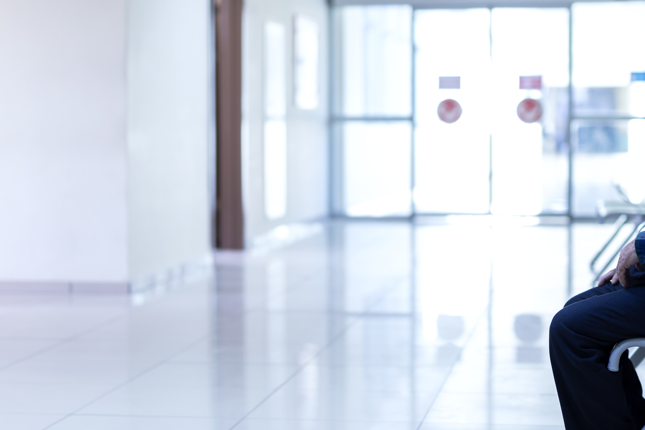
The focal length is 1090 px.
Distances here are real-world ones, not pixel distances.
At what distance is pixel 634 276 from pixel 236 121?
6.87m

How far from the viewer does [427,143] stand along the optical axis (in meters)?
12.8

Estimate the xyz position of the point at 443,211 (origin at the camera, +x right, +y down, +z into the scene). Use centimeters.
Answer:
(143, -4, 1284)

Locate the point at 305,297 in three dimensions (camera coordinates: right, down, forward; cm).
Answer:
(-10, 51, 672)

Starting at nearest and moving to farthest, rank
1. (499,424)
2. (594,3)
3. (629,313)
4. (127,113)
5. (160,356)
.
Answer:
1. (629,313)
2. (499,424)
3. (160,356)
4. (127,113)
5. (594,3)

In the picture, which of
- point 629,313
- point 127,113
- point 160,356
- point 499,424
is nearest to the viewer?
point 629,313

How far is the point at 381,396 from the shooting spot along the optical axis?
410 centimetres

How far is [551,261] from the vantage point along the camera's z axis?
8.49 meters

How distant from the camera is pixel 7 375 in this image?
4538mm

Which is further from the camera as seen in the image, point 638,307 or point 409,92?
point 409,92

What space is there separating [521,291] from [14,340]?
3.17m

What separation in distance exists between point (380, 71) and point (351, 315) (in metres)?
7.23

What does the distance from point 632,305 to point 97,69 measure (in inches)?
189

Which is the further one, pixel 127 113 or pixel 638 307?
pixel 127 113

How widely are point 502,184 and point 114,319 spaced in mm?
7484

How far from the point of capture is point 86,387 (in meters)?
4.30

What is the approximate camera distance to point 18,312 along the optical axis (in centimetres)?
625

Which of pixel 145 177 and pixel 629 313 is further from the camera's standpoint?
pixel 145 177

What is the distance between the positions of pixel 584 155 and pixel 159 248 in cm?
656

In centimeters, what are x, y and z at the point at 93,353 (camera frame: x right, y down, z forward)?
(-105, 63, 501)

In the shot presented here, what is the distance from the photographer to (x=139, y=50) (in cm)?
706

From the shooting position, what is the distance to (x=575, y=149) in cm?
1246

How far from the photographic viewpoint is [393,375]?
4.46 m
